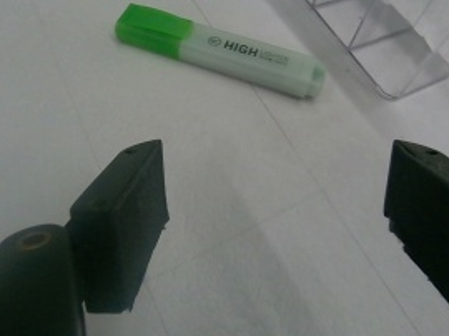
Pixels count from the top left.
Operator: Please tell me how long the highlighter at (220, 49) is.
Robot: It's about 120 mm long.
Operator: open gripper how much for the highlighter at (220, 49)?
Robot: 23 mm or so.
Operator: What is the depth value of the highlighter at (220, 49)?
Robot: Roughly 202 mm from the viewpoint.
